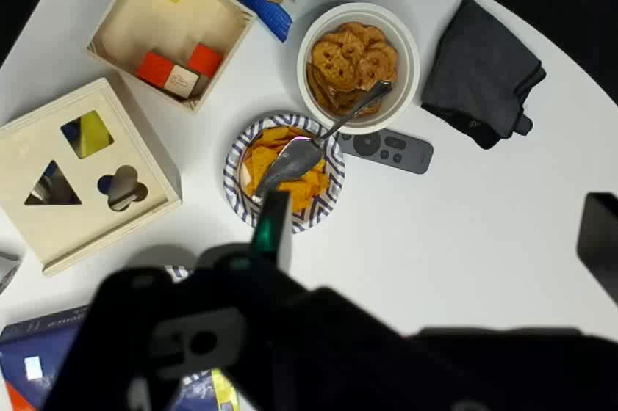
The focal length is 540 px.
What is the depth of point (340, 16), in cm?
63.4
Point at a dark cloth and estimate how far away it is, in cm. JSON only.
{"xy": [486, 74], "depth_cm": 72.2}
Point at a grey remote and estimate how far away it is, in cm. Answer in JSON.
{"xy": [385, 147], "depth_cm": 72.1}
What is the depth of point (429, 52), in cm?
72.5
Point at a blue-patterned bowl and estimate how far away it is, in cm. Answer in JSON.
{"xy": [245, 208], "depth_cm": 66.6}
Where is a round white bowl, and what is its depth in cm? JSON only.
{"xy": [366, 13], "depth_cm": 64.0}
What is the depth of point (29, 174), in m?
0.532
